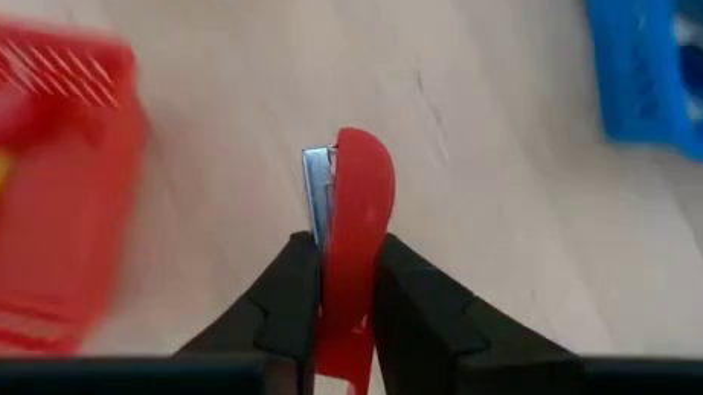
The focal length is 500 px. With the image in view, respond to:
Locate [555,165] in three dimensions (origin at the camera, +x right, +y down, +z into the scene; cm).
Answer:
(8.1, -1.3, 20.8)

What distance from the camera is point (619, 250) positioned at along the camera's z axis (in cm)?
20.8

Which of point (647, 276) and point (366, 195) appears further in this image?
point (647, 276)

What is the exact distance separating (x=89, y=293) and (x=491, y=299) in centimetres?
16.0

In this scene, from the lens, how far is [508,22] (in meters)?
0.210

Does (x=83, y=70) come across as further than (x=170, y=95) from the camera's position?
No

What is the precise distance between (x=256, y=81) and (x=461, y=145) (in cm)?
8.8

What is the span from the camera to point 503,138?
207 millimetres

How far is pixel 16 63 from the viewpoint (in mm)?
167

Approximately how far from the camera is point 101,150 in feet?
0.637

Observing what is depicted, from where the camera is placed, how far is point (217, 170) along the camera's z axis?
0.650 ft

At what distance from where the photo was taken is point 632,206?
20.9 centimetres

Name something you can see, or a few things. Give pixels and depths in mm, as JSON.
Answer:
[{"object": "blue slotted plastic basket", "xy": [668, 37], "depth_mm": 159}, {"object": "small red plastic stapler", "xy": [346, 229], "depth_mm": 97}]

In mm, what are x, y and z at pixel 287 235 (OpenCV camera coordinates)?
(-26, 15, 199)

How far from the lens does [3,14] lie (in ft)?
0.640

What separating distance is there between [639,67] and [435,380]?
152 mm

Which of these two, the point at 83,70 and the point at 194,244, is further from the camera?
the point at 194,244

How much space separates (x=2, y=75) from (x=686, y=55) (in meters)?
0.270
